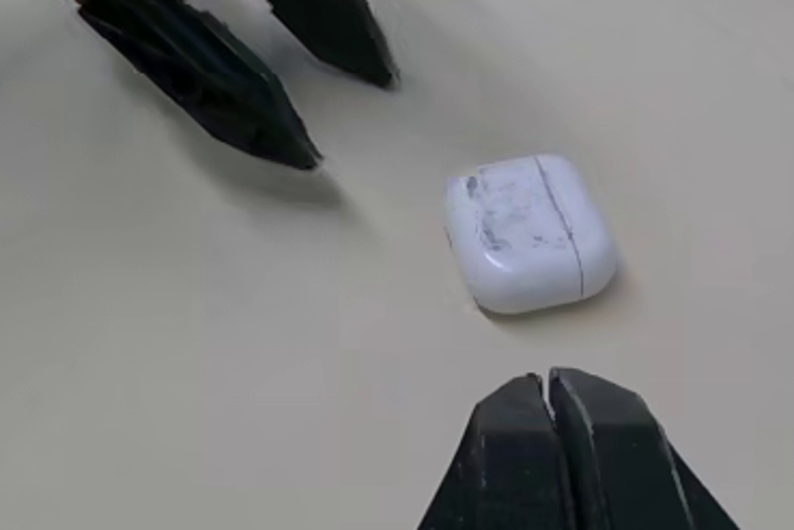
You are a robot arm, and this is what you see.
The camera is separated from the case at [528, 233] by 23.9 cm.
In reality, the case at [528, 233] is 4.4 cm wide.
